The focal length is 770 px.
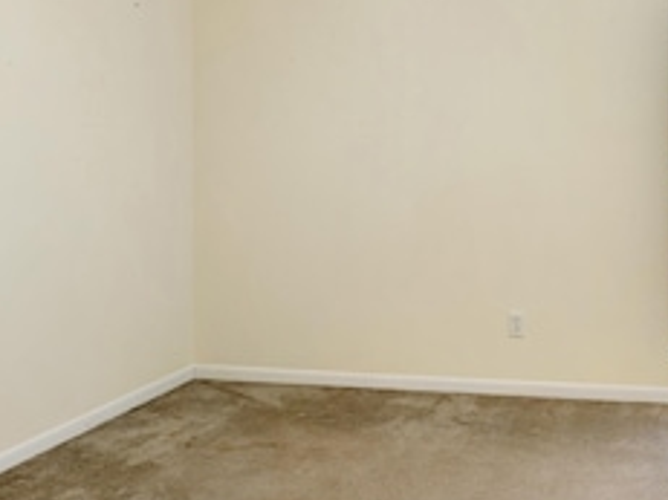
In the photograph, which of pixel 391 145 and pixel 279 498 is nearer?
pixel 279 498

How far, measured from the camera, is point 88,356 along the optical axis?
374 centimetres

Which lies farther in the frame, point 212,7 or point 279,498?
point 212,7

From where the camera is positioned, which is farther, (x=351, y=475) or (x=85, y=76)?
(x=85, y=76)

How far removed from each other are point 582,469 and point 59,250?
7.46ft

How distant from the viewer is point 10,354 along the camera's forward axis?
3.34 metres

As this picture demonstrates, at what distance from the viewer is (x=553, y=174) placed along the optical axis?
3.60m

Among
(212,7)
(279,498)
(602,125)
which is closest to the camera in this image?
(279,498)

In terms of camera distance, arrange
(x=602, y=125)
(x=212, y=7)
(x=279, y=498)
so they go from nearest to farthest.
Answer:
(x=279, y=498) → (x=602, y=125) → (x=212, y=7)

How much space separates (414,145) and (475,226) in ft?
1.67

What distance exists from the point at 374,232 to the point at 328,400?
33.2 inches

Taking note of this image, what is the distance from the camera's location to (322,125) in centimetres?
406

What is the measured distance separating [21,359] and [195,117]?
1.52 metres

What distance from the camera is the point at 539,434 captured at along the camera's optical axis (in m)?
3.25

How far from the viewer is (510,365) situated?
3.79 m

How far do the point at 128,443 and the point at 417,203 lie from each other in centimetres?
162

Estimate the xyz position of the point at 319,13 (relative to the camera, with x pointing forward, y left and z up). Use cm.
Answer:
(399, 5, 122)

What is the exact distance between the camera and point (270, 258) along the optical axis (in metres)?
4.24

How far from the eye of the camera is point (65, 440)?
3.62m

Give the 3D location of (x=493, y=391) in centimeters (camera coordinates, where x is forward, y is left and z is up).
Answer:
(382, -80, -69)

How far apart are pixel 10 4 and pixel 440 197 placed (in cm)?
195

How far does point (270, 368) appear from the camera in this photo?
431 centimetres

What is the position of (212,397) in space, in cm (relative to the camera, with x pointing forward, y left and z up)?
(412, 53, -70)
